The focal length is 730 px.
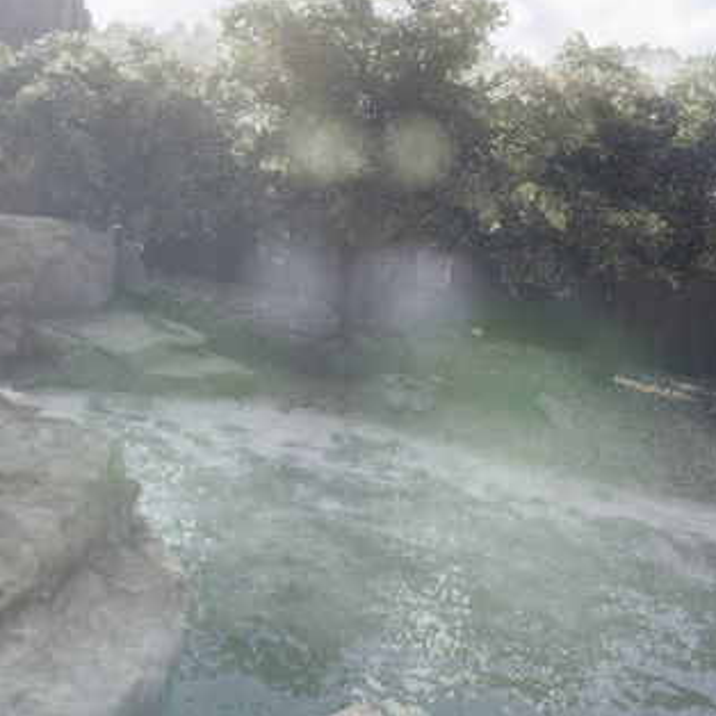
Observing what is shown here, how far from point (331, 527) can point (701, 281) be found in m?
28.3

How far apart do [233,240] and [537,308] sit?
15.6 m

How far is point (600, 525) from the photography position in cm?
1769

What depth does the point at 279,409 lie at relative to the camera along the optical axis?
1947cm

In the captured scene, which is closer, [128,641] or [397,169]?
[128,641]

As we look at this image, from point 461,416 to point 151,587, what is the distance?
13.0 metres

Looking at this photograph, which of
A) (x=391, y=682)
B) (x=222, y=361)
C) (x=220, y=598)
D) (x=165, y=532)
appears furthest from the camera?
(x=222, y=361)

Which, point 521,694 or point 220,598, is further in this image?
point 220,598

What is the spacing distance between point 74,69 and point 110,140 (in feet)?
9.12

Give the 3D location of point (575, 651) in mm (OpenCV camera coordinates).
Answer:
(3660, 4723, 13503)

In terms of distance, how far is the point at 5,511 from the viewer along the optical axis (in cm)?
901

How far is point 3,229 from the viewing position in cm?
1813

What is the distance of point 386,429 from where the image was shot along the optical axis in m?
19.9

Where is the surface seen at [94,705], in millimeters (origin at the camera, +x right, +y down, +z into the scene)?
(-2670, 3392, 8298)

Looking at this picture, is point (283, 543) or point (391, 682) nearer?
point (391, 682)

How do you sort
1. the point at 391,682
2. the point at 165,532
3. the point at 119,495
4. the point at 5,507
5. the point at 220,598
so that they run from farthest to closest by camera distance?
the point at 165,532
the point at 220,598
the point at 391,682
the point at 119,495
the point at 5,507

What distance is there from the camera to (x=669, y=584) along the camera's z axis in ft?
52.8

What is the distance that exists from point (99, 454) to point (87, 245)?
1226 cm

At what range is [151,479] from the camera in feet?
51.3

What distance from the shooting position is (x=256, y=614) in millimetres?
12921

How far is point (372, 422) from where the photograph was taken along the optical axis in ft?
65.8

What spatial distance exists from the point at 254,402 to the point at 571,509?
26.7 ft

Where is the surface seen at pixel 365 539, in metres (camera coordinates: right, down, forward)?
(0.16, 3.42, 15.58)
